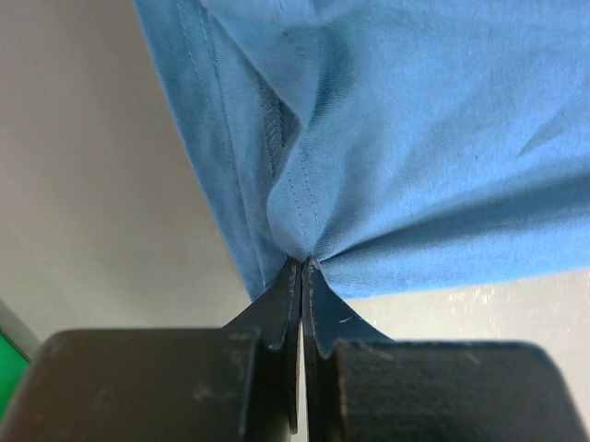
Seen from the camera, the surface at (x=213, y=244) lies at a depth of 14.5 cm.
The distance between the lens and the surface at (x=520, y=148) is 12.6 cm.
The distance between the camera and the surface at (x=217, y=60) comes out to 11.2 cm.
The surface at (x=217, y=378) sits 3.2 cm from the camera.
